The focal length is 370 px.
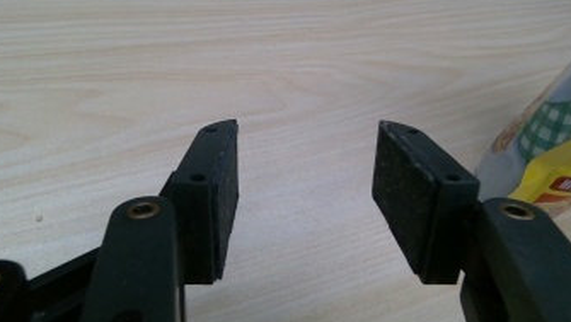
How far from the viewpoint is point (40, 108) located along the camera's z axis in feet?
0.527

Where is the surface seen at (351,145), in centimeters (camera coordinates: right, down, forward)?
(3.3, -0.8, 18.2)

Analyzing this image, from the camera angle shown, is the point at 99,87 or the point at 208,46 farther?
the point at 208,46

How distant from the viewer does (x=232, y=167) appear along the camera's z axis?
0.101 meters

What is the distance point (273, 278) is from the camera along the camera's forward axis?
13.7 cm

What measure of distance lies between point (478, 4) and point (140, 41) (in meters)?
0.265

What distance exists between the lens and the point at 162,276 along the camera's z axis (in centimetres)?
5.7

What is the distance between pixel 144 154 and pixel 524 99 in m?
0.228

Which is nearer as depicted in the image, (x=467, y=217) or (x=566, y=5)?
(x=467, y=217)

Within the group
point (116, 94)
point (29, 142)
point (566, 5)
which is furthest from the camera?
point (566, 5)

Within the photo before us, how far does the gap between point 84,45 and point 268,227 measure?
13.5 centimetres

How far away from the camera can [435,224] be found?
0.261 feet

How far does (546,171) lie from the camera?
0.123 meters

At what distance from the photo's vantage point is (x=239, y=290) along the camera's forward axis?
5.20 inches

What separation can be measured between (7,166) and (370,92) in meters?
0.174

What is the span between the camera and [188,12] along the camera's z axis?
219mm

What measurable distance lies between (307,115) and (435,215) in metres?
0.117

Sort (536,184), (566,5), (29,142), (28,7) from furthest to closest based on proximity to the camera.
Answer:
(566,5) > (28,7) > (29,142) > (536,184)

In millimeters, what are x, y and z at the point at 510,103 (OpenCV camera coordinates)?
(139, -36, 228)

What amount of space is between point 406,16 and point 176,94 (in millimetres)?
181

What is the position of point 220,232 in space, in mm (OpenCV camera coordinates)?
(-15, 16, 84)

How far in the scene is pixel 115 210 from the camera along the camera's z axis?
0.234 ft

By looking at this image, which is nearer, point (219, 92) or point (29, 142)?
point (29, 142)
